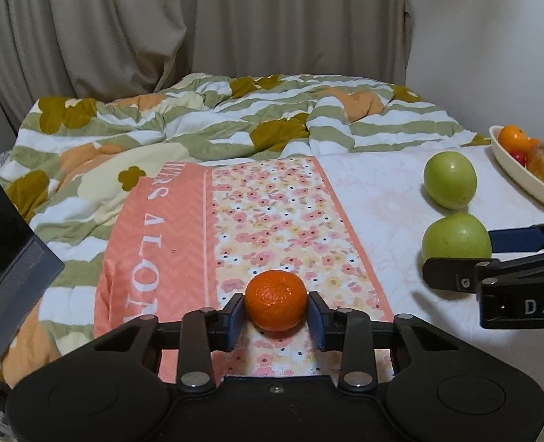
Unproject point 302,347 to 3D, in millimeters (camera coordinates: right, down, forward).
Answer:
(17, 73, 148)

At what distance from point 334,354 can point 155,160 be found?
592mm

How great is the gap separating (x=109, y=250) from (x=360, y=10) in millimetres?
1517

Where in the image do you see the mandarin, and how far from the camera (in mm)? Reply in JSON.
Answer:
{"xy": [276, 300], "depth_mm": 139}

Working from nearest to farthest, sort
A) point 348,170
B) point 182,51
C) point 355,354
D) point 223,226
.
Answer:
point 355,354, point 223,226, point 348,170, point 182,51

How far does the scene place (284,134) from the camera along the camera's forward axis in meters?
0.669

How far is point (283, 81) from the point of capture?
102.6 centimetres

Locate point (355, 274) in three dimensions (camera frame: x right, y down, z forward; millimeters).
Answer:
(58, 37, 183)

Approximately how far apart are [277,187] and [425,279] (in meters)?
0.151

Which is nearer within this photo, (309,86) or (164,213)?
(164,213)

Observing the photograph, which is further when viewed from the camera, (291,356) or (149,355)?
(291,356)

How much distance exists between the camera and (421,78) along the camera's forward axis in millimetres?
1094

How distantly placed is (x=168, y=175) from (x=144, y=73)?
1079mm

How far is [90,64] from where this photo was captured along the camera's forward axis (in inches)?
34.45

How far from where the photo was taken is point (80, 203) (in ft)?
1.678

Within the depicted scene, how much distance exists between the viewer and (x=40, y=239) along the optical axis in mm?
481

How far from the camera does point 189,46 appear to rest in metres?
1.038

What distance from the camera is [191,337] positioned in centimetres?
8.3
